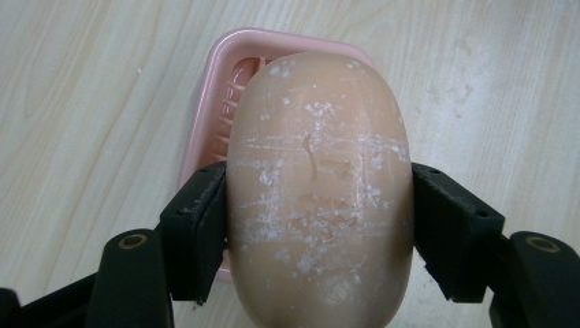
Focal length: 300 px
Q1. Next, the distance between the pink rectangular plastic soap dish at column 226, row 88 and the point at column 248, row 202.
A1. ~0.093 m

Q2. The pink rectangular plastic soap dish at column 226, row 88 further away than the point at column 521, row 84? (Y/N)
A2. N

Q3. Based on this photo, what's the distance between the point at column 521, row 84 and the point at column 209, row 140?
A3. ~0.185 m

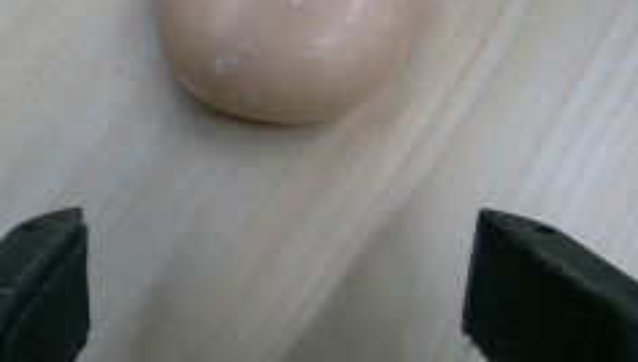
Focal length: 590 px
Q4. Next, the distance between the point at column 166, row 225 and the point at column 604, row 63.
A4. ~0.108 m

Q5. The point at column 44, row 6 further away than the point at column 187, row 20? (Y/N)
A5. Y

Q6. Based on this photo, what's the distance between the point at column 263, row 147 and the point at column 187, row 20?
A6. ~0.033 m

